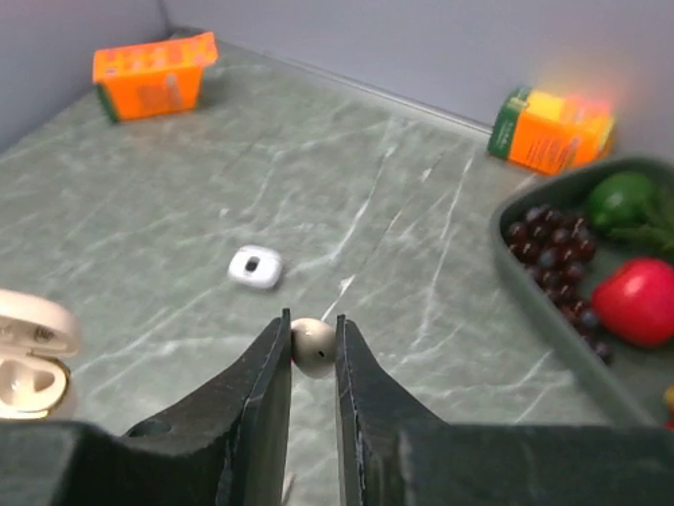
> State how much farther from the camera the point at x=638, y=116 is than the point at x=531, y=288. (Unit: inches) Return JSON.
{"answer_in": 5.9}
